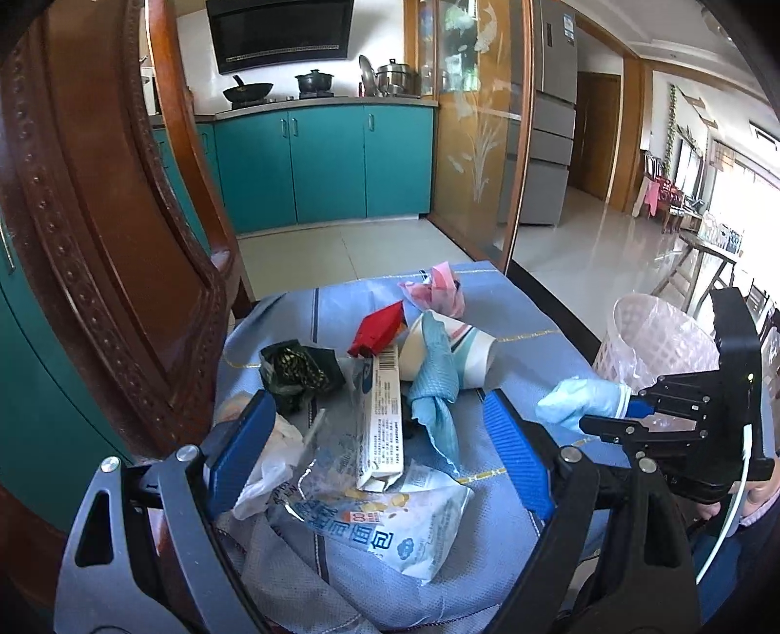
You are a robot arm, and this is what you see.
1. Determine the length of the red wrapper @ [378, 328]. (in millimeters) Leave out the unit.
61
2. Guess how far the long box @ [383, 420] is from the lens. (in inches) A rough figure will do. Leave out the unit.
9
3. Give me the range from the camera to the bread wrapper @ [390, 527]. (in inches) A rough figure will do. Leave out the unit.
6
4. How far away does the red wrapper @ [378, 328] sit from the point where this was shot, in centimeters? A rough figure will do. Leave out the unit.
27
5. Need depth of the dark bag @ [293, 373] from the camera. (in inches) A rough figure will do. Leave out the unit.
10
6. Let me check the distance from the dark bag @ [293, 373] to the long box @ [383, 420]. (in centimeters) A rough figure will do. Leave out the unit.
9
